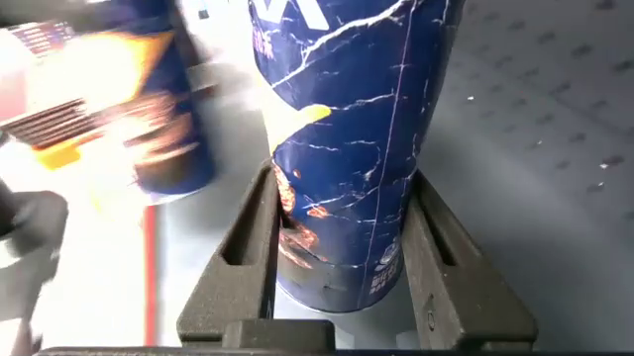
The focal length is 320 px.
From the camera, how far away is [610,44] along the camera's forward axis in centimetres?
18.9

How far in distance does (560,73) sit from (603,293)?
145mm

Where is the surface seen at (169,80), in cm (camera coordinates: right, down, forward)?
(-7.6, -5.0, 16.8)

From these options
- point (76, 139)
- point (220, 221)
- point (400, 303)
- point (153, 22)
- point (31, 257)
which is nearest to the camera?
point (153, 22)

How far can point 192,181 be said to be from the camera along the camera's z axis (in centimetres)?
20.3

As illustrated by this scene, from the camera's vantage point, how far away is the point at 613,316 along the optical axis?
18.5cm

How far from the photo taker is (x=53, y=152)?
559mm

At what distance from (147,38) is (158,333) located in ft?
0.555

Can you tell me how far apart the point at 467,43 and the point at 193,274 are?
0.303 m

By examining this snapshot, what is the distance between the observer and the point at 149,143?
0.590 ft

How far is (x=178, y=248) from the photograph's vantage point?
241 millimetres

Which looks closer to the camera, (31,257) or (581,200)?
(581,200)

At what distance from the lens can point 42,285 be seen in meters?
0.352

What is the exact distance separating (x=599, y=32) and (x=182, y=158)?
260 millimetres

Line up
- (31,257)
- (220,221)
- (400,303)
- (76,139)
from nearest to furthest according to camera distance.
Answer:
(400,303)
(220,221)
(31,257)
(76,139)

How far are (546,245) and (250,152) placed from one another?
0.257 meters

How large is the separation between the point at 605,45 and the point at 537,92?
5.2 centimetres

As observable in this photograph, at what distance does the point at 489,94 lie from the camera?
0.944 feet

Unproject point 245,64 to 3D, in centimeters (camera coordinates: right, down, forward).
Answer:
(-10.0, -15.9, 45.6)

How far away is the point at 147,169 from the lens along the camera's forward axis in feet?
0.616

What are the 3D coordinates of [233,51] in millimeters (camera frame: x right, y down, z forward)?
(-125, -191, 490)

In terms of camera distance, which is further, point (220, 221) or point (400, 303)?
point (220, 221)

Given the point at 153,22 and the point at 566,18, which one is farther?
the point at 566,18
